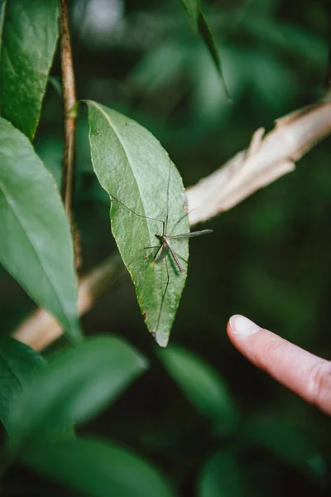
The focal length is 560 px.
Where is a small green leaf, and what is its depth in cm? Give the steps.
Pixel: (136, 202)
Opposite edges: (114, 111), (165, 345)
Size in pixels = √((165 - 114)² + (345 - 111)²) = 239 px
True size ≈ 6.2 cm
Distance from the camera = focal length · true size / size in pixels = 560 · 6.2 / 239 = 14.5 cm
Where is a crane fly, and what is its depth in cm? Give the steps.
Pixel: (163, 250)
Opposite edges: (165, 343), (170, 161)
Size in pixels = √((170 - 165)² + (343 - 161)²) = 182 px
True size ≈ 4.9 cm
Distance from the camera = focal length · true size / size in pixels = 560 · 4.9 / 182 = 15.1 cm
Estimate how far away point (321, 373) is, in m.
0.158
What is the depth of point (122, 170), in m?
0.142
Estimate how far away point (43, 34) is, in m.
0.143
